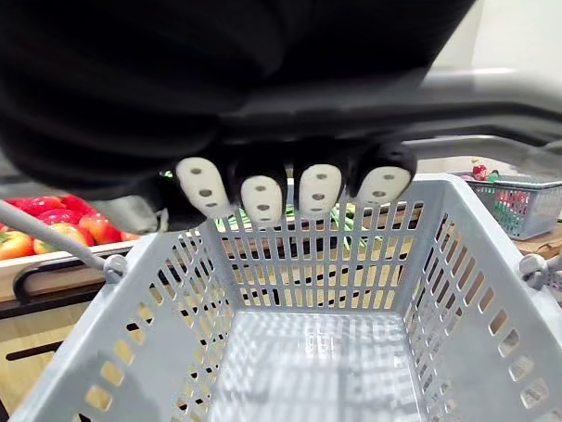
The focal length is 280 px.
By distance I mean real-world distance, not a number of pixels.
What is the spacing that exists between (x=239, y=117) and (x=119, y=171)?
30 mm

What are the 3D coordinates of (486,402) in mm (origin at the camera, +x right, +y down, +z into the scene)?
(115, 107, 155)

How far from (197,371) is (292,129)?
273 millimetres

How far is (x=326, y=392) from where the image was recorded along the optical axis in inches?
11.28

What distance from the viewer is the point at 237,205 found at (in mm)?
88

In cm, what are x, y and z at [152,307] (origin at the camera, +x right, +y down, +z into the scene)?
(-9.7, 7.3, 20.4)

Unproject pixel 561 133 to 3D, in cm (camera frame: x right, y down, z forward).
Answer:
(6.3, -1.8, 6.6)

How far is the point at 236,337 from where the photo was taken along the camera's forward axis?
34.6 centimetres

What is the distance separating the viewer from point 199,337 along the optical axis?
27.2cm

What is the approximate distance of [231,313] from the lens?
36.6cm

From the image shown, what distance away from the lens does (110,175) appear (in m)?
0.06

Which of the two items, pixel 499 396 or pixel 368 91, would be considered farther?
pixel 499 396

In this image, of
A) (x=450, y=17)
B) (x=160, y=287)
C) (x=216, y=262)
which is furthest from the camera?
(x=216, y=262)

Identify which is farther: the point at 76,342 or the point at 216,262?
the point at 216,262

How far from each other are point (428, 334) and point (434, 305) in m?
0.03

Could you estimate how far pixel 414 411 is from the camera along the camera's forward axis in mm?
265

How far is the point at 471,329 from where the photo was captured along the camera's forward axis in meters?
0.19

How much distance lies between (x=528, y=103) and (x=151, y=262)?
0.723 feet

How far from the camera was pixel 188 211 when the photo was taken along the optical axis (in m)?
0.09

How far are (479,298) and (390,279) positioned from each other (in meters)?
0.16

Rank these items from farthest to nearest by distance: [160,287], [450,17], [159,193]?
[160,287] > [159,193] > [450,17]

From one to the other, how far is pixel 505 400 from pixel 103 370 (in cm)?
21.7

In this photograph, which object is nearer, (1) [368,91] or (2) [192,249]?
(1) [368,91]
